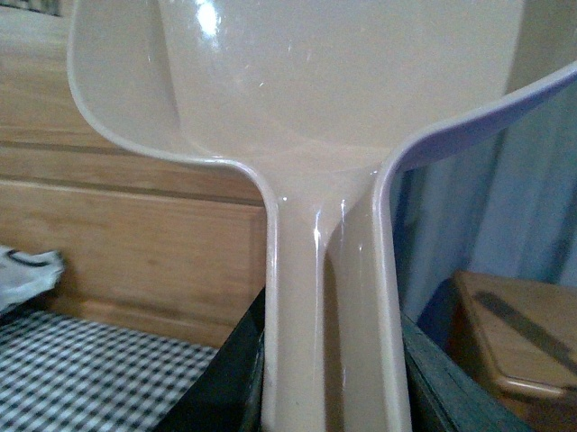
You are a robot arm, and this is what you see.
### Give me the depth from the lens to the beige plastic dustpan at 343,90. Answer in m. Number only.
0.177

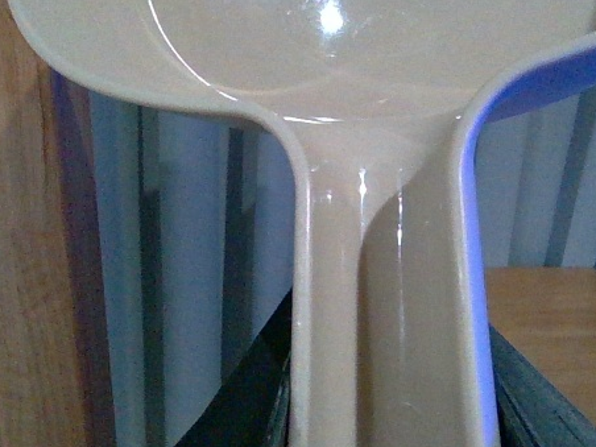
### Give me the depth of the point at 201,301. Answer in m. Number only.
0.804

